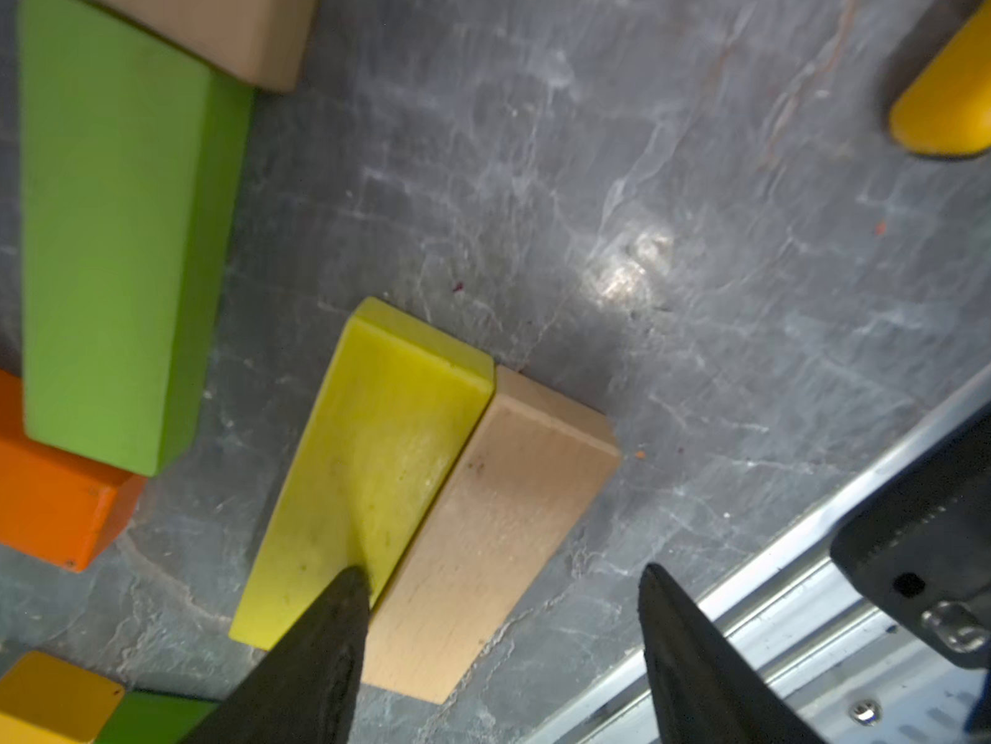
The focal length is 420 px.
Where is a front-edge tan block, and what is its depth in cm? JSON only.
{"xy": [520, 474], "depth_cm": 8.7}
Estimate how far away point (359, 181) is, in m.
0.079
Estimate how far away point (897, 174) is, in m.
0.080
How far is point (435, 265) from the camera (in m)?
0.086
